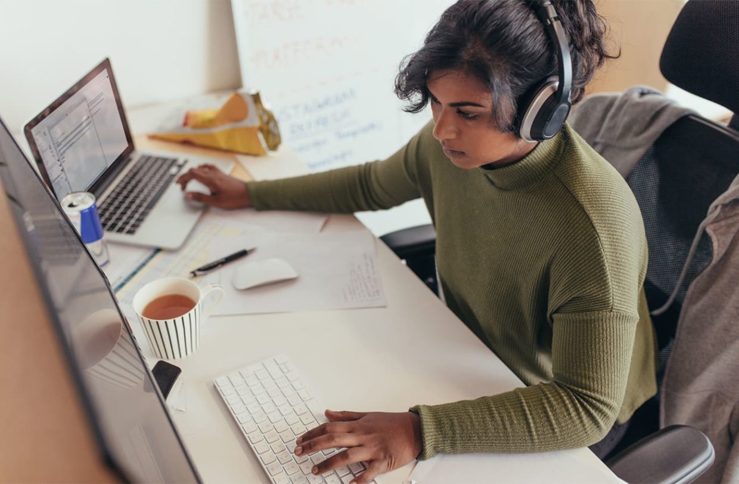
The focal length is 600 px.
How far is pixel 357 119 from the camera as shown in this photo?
177 cm

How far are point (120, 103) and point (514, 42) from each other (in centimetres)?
78

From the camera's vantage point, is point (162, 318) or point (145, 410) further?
point (162, 318)

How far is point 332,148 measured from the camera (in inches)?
70.2

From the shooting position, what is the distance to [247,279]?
100 centimetres

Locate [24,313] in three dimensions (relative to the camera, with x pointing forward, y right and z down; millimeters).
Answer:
(314, -182, 38)

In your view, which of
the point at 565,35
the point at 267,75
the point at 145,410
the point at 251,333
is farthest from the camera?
the point at 267,75

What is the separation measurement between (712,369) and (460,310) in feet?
1.34

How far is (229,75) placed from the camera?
1.54 metres

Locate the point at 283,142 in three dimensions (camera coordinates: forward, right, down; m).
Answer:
(1.51, -0.22, -0.25)

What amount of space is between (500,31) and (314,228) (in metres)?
0.55

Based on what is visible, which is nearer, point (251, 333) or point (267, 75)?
point (251, 333)

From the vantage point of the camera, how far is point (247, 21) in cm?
145

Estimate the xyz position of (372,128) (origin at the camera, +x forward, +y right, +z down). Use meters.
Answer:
(1.81, 0.01, -0.34)

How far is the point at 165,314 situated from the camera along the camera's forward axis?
34.0 inches

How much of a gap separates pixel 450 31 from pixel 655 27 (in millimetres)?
1139

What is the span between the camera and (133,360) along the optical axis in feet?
1.54

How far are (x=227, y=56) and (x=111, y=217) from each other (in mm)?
584

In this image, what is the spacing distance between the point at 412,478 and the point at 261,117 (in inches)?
34.3

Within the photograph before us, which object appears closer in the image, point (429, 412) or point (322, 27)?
point (429, 412)

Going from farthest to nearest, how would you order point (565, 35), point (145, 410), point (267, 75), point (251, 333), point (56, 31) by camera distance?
point (267, 75)
point (56, 31)
point (251, 333)
point (565, 35)
point (145, 410)

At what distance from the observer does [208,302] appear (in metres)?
0.96

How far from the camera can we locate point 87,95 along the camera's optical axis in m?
1.01
